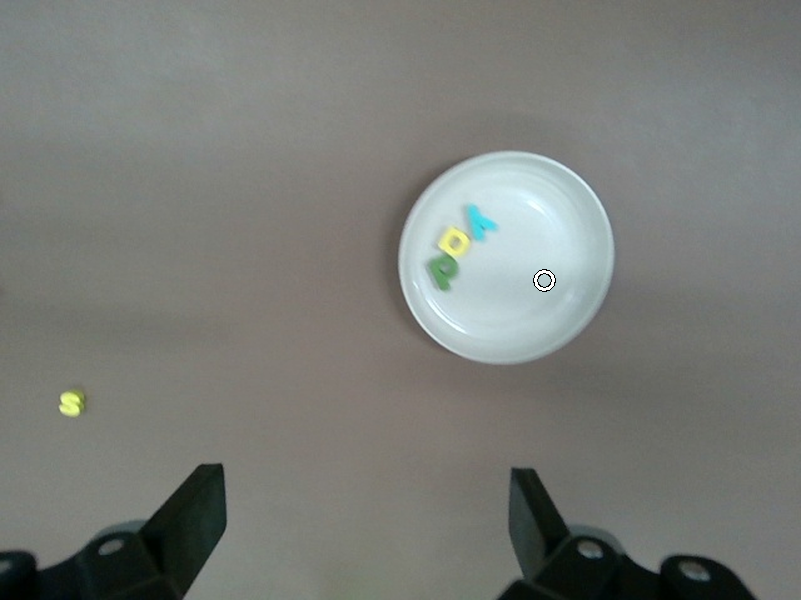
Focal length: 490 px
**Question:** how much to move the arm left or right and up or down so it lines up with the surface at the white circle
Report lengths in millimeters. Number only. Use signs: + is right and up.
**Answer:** (152, 44)

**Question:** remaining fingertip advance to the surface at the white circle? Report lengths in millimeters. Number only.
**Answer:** 315

